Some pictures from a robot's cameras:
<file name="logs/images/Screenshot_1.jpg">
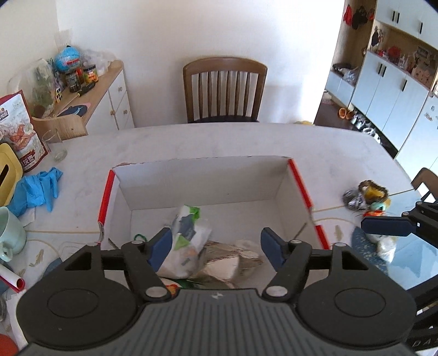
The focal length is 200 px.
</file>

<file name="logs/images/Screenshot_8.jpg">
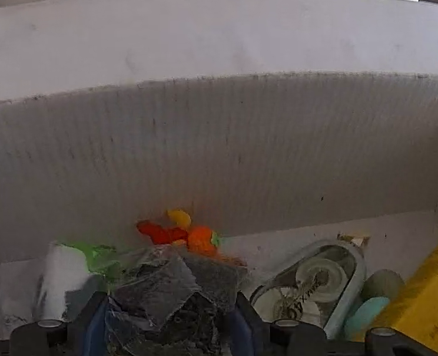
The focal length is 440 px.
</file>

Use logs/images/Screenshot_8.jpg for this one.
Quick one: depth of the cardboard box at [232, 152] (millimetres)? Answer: 189 mm
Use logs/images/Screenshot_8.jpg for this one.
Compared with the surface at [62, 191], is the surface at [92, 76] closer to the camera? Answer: No
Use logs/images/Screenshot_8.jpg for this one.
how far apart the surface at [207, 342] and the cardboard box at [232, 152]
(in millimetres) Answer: 82 mm
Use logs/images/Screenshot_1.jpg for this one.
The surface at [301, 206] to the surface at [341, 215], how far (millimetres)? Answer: 172 mm
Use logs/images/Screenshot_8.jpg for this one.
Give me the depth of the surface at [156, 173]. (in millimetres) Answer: 188 mm
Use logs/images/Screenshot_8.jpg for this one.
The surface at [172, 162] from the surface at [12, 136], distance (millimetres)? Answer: 67 mm
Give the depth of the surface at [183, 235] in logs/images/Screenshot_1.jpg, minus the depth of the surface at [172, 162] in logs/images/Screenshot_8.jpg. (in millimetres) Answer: 84 mm
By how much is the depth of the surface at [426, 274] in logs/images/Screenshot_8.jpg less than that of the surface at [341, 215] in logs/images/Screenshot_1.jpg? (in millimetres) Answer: 214 mm
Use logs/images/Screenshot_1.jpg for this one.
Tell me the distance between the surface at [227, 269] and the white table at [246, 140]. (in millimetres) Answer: 343 mm
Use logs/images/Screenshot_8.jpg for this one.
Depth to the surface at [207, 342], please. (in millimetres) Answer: 139 mm
